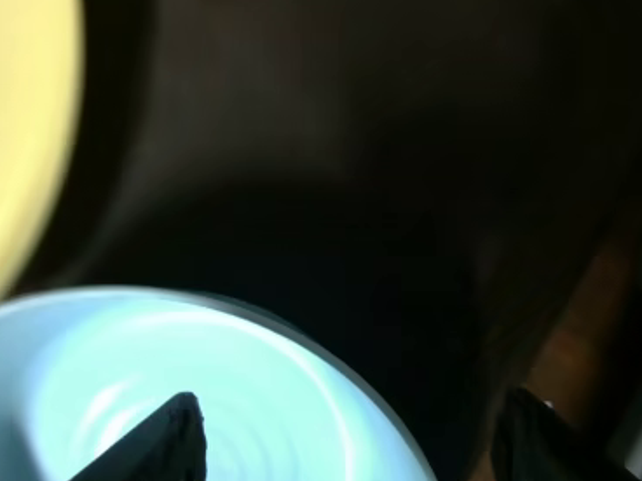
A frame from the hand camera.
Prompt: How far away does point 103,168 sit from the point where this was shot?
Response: 14.1 cm

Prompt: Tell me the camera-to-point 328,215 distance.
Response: 14.5 cm

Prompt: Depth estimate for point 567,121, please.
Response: 14.1 cm

